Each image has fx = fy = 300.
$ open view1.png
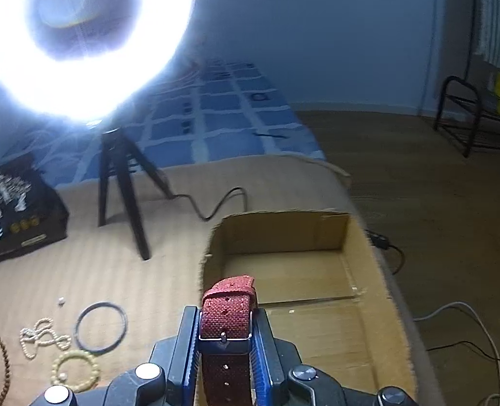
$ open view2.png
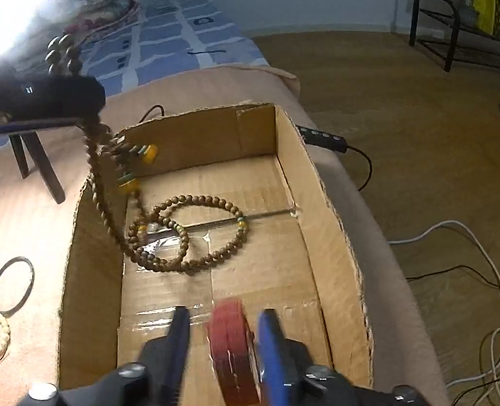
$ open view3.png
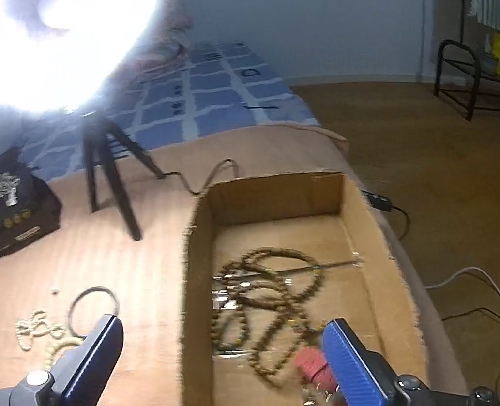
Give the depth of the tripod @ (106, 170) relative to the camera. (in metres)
0.350 m
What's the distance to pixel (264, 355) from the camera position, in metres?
0.236 m
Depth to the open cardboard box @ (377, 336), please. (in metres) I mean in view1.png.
0.258 m
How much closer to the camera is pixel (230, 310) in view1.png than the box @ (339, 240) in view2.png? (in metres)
0.068 m
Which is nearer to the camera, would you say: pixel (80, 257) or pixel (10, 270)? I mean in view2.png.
pixel (80, 257)
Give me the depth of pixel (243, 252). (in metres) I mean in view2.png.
0.234 m
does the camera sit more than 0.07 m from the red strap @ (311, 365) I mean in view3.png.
yes
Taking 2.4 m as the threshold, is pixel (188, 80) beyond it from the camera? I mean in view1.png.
no
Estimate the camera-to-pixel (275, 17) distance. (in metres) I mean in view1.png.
1.356 m
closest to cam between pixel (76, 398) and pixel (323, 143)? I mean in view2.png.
pixel (76, 398)
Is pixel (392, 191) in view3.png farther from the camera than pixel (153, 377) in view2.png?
yes
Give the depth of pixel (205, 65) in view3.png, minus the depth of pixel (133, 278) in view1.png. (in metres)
0.675 m
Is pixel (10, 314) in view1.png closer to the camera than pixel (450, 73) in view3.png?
yes
